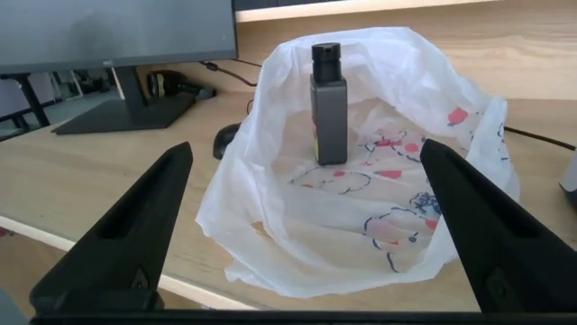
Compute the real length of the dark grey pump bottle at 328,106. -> Roughly 0.140 meters.
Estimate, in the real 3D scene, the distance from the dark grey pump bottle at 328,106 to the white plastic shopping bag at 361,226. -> Roughly 0.142 meters.
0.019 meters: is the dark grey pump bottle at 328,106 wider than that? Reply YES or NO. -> YES.
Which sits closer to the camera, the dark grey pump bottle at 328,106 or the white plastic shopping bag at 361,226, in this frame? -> The white plastic shopping bag.
